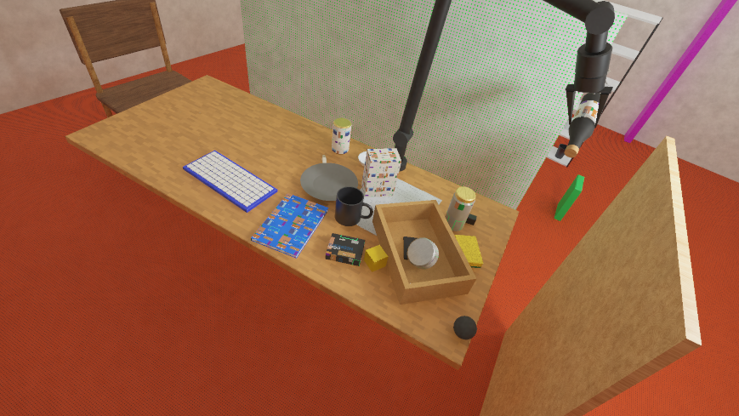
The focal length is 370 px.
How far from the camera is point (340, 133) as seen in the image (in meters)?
1.334

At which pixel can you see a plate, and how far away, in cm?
(326, 180), 128.1 cm

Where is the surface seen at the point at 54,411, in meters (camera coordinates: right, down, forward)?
(-1.100, 0.707, 1.287)

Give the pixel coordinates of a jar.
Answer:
[460,208]

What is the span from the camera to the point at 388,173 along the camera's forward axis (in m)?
1.194

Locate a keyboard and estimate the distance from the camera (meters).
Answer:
[230, 180], 1.201 meters

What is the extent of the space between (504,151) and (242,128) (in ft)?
3.407

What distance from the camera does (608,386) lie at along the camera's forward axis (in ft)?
2.199

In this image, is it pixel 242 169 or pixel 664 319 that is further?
pixel 242 169

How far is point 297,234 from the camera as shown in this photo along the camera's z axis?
108.6cm

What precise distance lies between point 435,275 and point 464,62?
2.635 ft

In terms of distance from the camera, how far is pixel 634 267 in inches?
31.09

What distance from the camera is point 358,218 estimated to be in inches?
45.07

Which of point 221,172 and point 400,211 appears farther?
point 221,172

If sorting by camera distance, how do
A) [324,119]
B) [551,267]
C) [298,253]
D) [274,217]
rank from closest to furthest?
[298,253] → [274,217] → [324,119] → [551,267]

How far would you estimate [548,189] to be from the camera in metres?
2.555

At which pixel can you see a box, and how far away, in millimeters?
[345,249], 1049 millimeters

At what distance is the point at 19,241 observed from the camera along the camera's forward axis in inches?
68.44

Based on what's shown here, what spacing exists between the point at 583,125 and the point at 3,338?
7.087 ft

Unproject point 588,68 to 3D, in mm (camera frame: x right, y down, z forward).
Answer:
(512, -326, 870)

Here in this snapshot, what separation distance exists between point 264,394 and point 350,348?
38.1 centimetres
